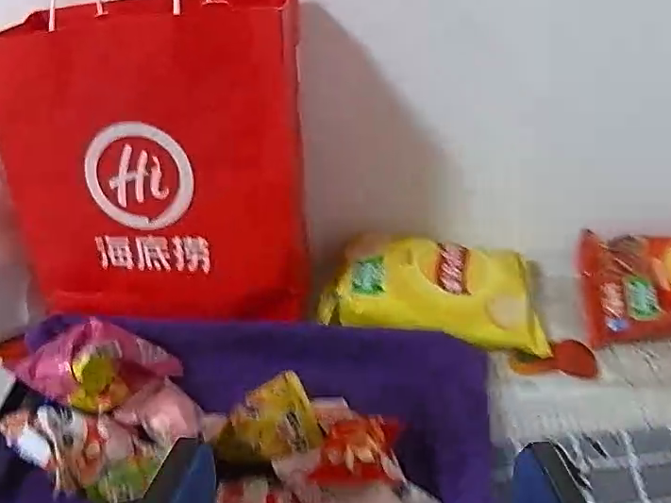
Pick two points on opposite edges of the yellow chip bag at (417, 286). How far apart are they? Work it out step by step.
Actual span ~ 16.8 cm
Edge pixels: (338, 274), (532, 305)
Apparent span = sqrt((532 - 338)**2 + (305 - 274)**2) = 196 px
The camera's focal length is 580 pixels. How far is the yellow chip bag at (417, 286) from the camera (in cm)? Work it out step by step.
Depth = focal length * actual span / apparent span = 580 * 16.8 / 196 = 49.7 cm
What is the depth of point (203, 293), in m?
0.446
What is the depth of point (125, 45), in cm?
32.7
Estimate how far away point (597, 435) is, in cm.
39.6
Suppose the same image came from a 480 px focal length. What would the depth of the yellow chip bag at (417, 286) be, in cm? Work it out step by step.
Depth = focal length * actual span / apparent span = 480 * 16.8 / 196 = 41.1 cm
